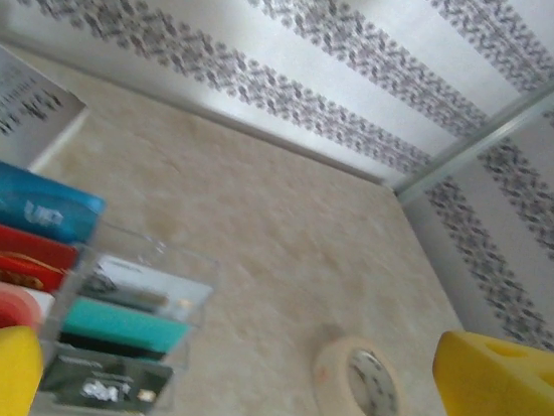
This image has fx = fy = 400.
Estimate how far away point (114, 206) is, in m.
0.413
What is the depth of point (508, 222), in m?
0.774
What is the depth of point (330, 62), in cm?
61.2
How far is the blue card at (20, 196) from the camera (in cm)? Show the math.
Real size: about 3.6 cm
Edge pixels: (10, 227), (29, 173)
Size in the image = sqrt((29 - 10)^2 + (227 - 173)^2) = 57 px
Depth = focal length * real size / size in the image = 400 * 3.6 / 57 = 25.3 cm
